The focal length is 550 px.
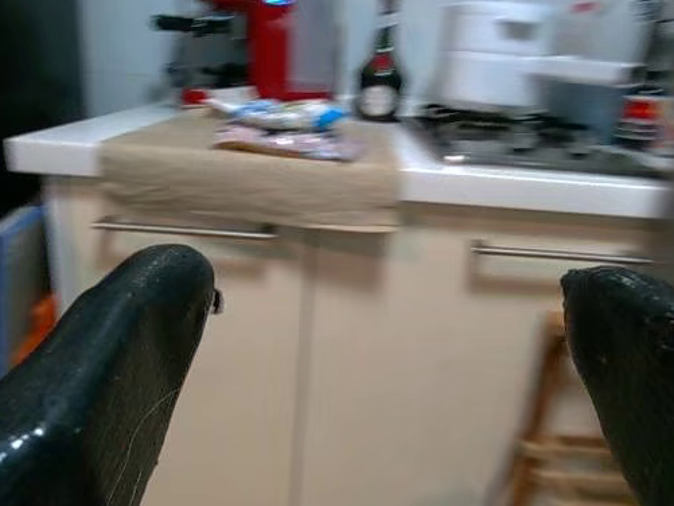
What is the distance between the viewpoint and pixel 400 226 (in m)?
0.591

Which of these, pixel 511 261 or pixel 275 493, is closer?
pixel 511 261

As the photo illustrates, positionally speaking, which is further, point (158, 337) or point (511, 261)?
point (511, 261)

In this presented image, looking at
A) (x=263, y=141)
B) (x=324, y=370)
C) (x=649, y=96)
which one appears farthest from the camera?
(x=649, y=96)

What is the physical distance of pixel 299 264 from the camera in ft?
2.004

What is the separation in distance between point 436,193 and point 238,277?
23.9 centimetres

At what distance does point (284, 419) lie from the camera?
2.274ft

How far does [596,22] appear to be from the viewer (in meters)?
1.024

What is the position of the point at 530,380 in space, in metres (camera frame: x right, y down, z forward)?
(0.234, 0.153, 0.657)

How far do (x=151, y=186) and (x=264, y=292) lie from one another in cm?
17.2

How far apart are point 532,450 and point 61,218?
605mm

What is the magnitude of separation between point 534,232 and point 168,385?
0.557m

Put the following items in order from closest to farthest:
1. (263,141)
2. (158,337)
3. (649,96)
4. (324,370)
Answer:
(158,337) → (263,141) → (324,370) → (649,96)

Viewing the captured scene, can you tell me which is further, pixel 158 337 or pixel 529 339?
pixel 529 339

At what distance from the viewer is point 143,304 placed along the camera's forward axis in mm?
76

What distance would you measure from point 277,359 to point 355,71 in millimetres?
643

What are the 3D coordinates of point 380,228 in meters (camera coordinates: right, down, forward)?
(0.044, -0.026, 0.553)

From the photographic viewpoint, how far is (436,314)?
630 mm

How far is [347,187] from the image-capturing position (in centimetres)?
54.0

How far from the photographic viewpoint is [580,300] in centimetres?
9.7

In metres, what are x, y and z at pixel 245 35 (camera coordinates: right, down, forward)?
(-0.153, -0.365, 0.894)

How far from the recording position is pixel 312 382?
0.672m
